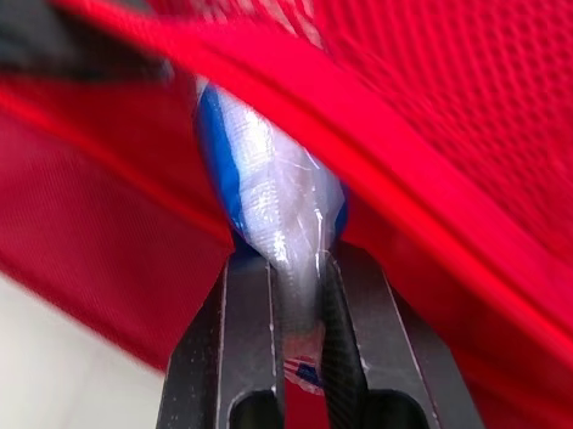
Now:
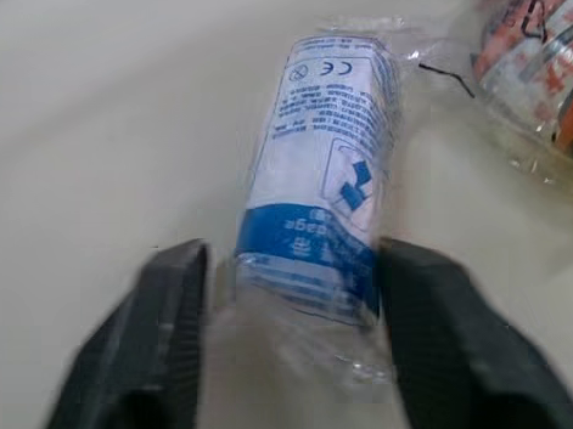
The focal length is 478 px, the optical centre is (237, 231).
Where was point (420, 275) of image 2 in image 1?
on the gripper
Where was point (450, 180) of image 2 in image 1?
out of view
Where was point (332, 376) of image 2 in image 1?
moved
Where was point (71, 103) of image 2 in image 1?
out of view
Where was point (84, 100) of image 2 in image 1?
out of view
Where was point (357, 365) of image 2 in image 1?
moved
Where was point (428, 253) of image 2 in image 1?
on the gripper
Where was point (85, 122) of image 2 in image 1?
out of view
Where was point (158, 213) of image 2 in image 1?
out of view
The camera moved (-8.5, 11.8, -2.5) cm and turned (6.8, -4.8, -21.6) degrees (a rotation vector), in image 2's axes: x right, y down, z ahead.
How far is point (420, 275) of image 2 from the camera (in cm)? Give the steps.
Same point in image 1: it moves with the camera, so can't triangulate
Estimated depth: about 8.1 cm
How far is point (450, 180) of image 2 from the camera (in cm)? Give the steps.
Same point in image 1: out of view, so can't triangulate
Estimated depth: about 12.0 cm
